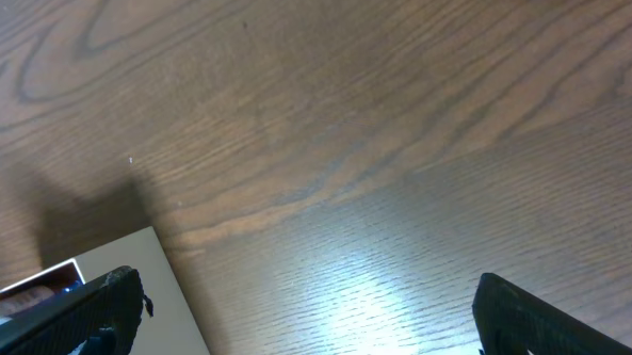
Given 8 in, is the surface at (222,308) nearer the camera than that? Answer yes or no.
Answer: no
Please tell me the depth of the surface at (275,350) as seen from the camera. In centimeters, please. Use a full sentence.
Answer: In camera coordinates, the surface at (275,350) has a depth of 34.6 cm.
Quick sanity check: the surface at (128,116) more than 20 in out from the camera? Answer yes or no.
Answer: no
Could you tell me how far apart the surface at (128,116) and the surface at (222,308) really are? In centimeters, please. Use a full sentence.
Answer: The distance from the surface at (128,116) to the surface at (222,308) is 22.1 cm.
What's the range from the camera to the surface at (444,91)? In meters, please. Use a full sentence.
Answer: Measured from the camera, the surface at (444,91) is 0.269 m away.
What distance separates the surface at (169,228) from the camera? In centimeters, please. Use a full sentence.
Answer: Seen from the camera, the surface at (169,228) lies at a depth of 35.7 cm.
